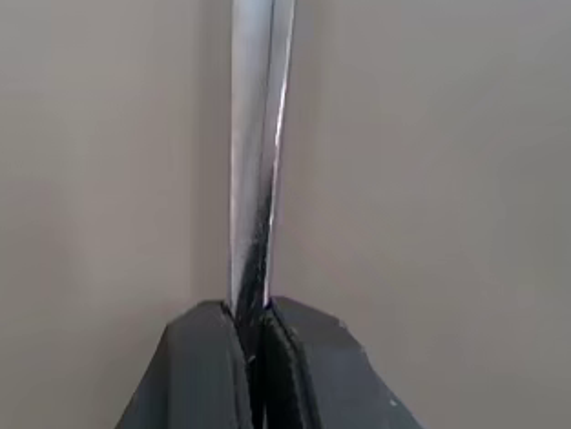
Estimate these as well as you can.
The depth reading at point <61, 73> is 11.0 centimeters.
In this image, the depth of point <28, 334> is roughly 10.0 centimeters.
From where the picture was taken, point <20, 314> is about 10.1 centimeters away.
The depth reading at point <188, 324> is 8.2 centimeters.
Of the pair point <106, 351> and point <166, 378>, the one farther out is point <106, 351>.
